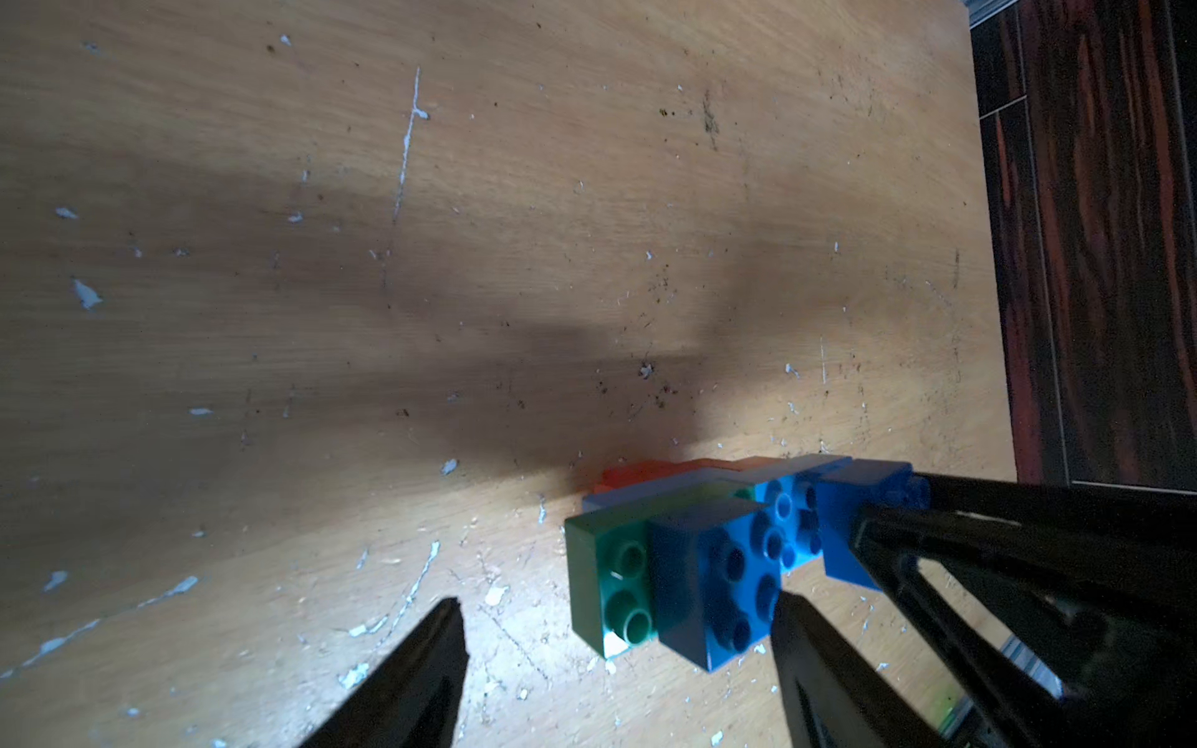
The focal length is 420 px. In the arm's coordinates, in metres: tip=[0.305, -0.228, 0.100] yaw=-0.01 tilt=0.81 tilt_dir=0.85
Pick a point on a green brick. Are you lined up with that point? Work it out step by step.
Green brick: at (611, 583)
Where the gripper would land if lowered straight down: (592, 603)
Offset right in the image ≈ 0.005 m
Offset up in the image ≈ 0.004 m
Image right, in the arm's axes = (cos(yaw), sin(yaw)) = (cos(-0.01), sin(-0.01)) = (1.000, -0.010)
Image up, in the arm's axes = (-sin(yaw), cos(yaw)) = (0.010, 1.000)
Move = offset right × image right + offset up × image up = 0.005 × (1.000, -0.010) + 0.004 × (0.010, 1.000) = (0.005, 0.004) m
New position = tip + move = (0.305, -0.228) + (0.005, 0.004) = (0.310, -0.224) m
Distance to move = √(0.005² + 0.004²) = 0.006 m
Lined up (within 0.02 m)? 0.006 < 0.02, so yes
